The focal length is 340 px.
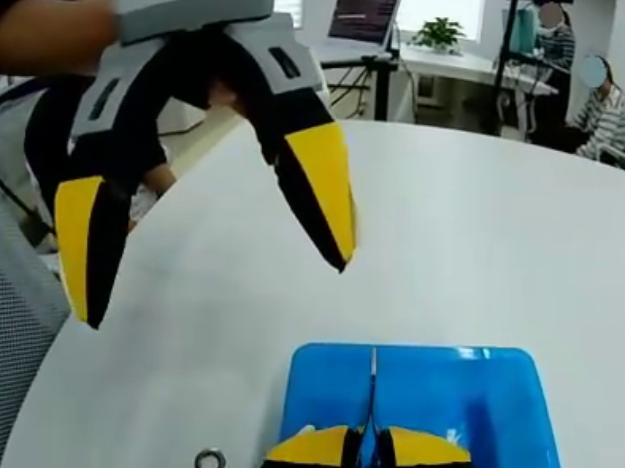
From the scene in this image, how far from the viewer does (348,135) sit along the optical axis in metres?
0.544

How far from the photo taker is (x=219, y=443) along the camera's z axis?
161 millimetres

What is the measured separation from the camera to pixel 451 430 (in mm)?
155

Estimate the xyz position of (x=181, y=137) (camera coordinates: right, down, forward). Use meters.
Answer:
(-1.285, -0.950, 2.994)

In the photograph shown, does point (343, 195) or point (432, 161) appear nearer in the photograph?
point (343, 195)

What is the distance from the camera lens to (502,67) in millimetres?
1388

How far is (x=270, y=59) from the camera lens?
0.128 metres

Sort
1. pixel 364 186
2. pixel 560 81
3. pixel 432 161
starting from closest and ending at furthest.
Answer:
1. pixel 364 186
2. pixel 432 161
3. pixel 560 81

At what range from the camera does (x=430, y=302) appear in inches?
9.46

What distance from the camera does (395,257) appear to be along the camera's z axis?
286 mm

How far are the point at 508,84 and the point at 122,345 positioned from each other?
2084mm

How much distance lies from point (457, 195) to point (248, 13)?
323 mm

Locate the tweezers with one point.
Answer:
(373,384)

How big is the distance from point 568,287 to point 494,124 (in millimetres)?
2069

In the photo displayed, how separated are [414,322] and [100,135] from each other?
0.221 metres

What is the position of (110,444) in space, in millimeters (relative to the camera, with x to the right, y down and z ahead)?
(-139, 125, 155)

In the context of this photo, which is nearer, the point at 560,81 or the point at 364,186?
the point at 364,186

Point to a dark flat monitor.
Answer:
(383, 0)

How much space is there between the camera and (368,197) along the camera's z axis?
372 millimetres
